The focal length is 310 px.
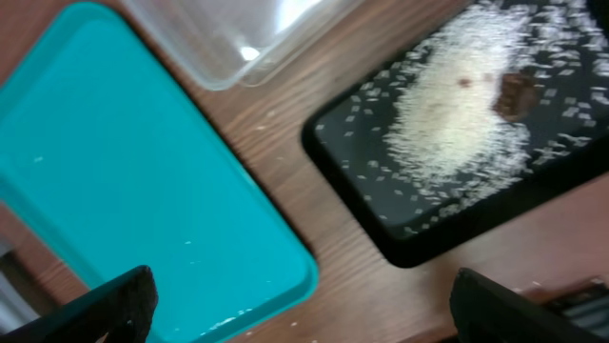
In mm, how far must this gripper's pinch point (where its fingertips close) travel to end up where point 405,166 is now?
253

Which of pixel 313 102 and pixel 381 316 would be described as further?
pixel 381 316

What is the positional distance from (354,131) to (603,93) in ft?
0.724

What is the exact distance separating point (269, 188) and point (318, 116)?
100 mm

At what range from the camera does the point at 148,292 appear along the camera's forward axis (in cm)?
9.2

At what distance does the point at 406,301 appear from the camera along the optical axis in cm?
37.4

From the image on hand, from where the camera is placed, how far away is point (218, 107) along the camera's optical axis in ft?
1.106

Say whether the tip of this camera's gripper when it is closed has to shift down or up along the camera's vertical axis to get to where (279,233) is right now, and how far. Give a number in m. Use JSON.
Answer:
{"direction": "down", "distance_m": 0.041}

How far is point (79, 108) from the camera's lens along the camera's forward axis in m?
0.361

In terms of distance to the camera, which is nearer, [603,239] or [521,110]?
[521,110]

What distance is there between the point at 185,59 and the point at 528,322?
34.8cm

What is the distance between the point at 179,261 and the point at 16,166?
247 mm

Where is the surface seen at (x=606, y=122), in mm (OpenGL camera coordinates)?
(278, 43, -279)

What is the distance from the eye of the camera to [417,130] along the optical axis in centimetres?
30.6

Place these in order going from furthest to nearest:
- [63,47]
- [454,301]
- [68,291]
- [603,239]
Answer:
1. [68,291]
2. [63,47]
3. [603,239]
4. [454,301]

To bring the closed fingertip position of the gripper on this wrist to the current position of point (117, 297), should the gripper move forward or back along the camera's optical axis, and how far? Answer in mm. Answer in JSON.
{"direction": "back", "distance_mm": 19}

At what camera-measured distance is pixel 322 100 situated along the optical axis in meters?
0.317

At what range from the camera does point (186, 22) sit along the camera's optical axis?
308mm

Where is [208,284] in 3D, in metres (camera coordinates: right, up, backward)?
(-0.124, -0.153, -0.411)

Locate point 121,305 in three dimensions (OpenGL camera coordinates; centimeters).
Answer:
(-4.5, -3.4, -7.7)

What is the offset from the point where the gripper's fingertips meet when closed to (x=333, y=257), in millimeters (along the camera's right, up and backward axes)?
(38, -71, -277)

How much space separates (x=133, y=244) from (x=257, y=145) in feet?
0.746

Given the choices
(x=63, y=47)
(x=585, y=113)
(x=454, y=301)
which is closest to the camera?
(x=454, y=301)

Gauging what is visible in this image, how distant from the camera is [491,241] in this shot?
1.093ft

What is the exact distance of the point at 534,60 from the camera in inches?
10.67

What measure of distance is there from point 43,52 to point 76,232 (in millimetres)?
232

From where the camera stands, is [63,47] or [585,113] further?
[63,47]
